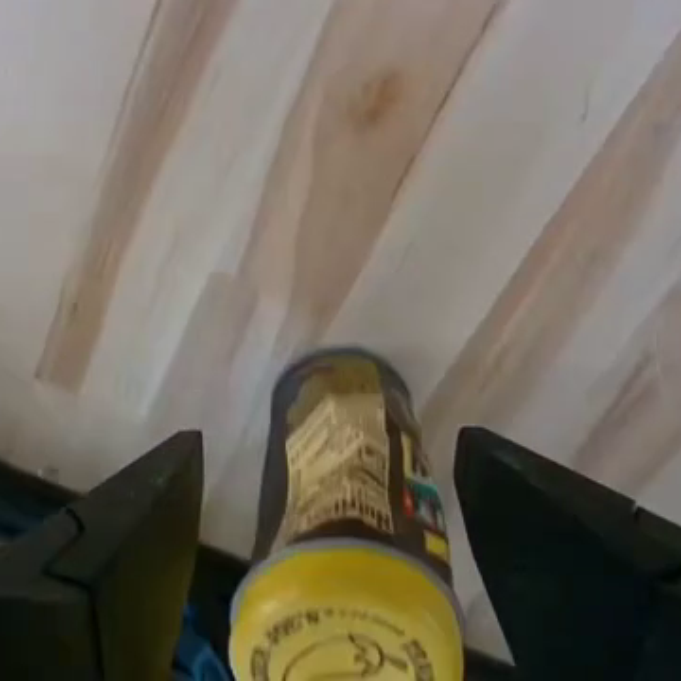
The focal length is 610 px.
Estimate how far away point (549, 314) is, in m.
0.20
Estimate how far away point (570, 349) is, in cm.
20.6
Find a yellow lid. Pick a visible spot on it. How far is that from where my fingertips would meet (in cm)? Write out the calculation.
Where the fingertips would meet: pixel (332, 453), depth: about 11.0 cm
Yellow lid: pixel (343, 615), depth: about 11.7 cm
Ahead = object depth - fingertip depth = 11.7 - 11.0 = 0.7 cm
Right of the fingertips: about 0.3 cm
Down from the fingertips: about 3.3 cm
Distance = sqrt(ahead^2 + right^2 + down^2) = sqrt(0.7^2 + 0.3^2 + 3.3^2) = 3.4 cm
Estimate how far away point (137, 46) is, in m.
0.17
